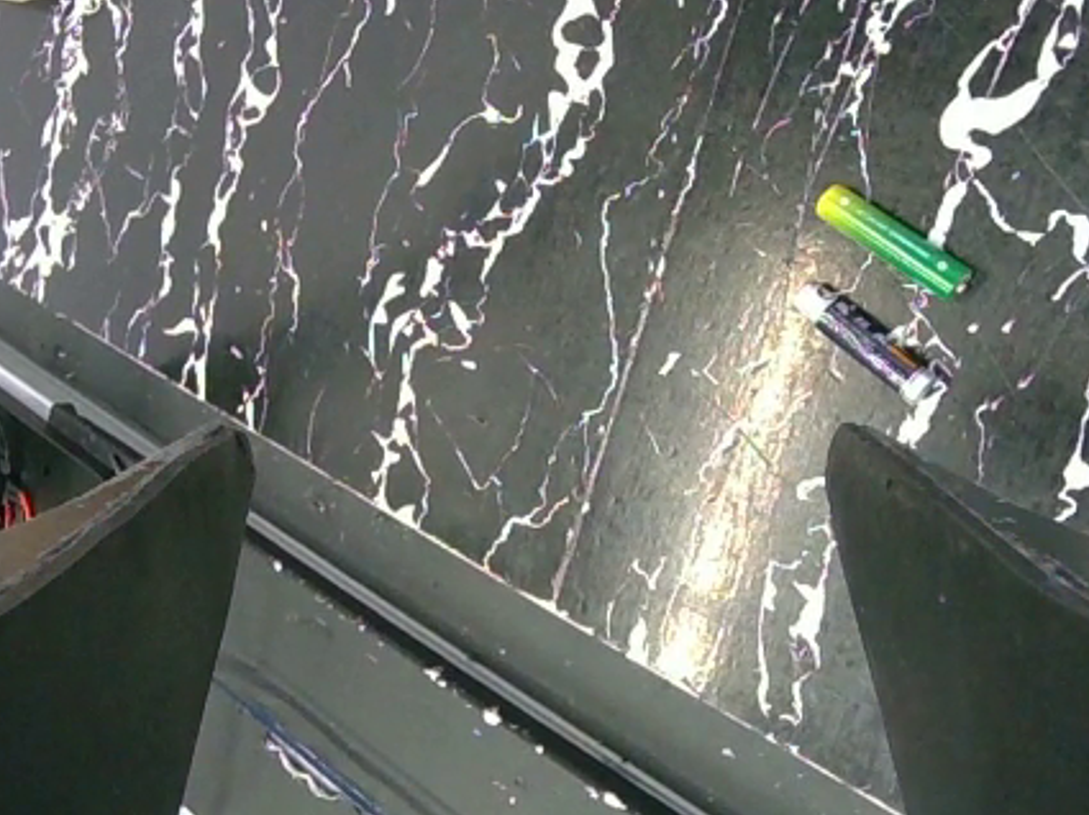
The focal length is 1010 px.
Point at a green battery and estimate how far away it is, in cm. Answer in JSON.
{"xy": [887, 237], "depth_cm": 26.1}
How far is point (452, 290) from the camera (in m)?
0.353
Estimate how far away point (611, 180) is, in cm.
31.8
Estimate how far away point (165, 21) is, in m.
0.453
